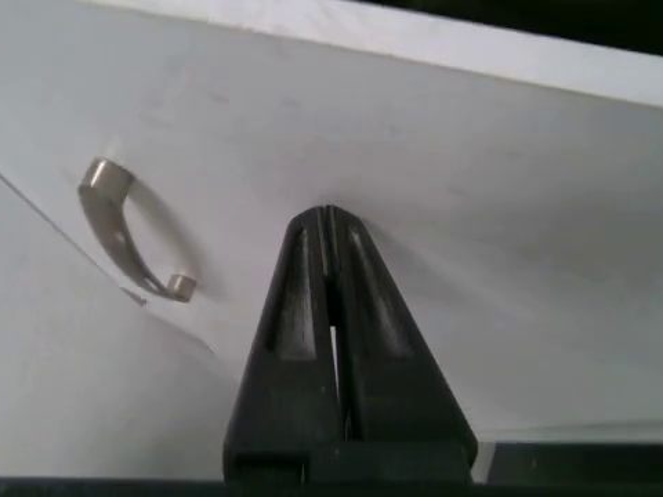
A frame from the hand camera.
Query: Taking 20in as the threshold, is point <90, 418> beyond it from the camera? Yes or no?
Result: yes
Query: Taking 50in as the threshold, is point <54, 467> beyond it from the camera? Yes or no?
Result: no
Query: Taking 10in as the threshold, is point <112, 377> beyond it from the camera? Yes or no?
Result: yes
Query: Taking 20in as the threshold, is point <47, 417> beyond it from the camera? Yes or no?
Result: yes
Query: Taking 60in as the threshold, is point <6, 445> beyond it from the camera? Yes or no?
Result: no
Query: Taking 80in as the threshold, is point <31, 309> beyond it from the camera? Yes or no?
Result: no
